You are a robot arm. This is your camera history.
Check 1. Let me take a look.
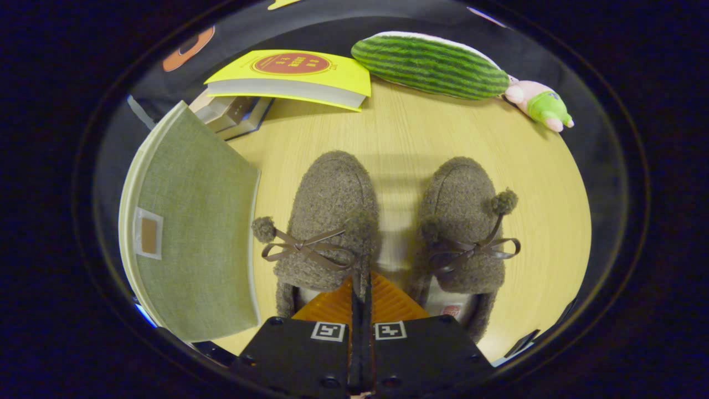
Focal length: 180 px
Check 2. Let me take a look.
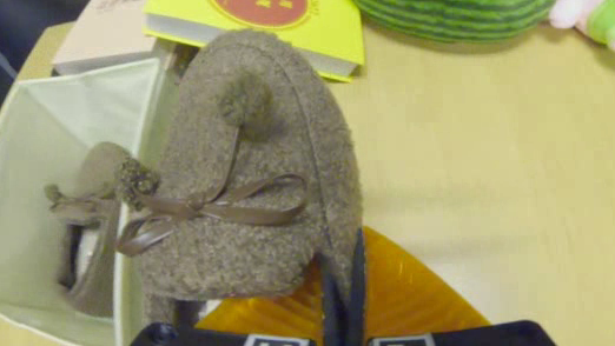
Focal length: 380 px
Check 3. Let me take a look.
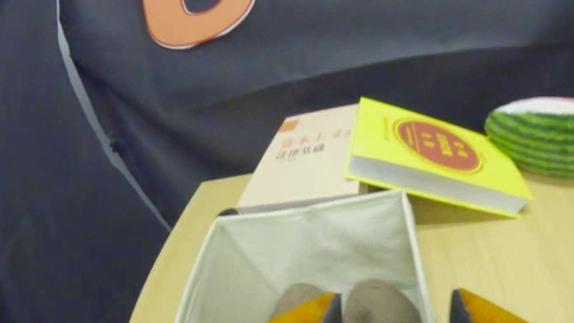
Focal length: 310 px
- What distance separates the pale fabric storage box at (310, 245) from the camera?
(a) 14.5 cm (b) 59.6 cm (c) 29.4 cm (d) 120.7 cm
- c
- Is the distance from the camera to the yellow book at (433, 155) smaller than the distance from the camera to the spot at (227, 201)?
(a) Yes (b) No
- a
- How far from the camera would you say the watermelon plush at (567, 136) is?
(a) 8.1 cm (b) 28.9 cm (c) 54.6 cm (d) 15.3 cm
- b
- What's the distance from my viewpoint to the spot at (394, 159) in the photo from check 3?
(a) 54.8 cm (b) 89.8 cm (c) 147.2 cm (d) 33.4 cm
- d
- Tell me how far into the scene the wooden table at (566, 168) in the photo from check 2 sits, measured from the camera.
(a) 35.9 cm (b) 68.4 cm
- a
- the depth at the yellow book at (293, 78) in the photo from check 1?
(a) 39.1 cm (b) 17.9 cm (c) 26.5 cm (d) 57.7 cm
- b
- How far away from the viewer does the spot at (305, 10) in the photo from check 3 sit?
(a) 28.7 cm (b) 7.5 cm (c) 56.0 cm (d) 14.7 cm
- c
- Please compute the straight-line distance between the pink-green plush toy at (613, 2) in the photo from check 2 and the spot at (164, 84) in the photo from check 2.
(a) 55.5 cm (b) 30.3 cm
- a
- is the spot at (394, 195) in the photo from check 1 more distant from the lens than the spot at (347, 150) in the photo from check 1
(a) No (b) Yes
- a
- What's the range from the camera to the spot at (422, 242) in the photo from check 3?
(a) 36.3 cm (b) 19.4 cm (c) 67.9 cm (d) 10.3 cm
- a
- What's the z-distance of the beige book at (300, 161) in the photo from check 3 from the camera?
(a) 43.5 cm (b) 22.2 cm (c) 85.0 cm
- a
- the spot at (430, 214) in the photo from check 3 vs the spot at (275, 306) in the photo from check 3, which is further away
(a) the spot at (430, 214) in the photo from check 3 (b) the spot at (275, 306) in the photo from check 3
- a
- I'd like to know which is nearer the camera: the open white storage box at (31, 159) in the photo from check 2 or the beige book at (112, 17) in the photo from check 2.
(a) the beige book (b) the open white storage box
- b
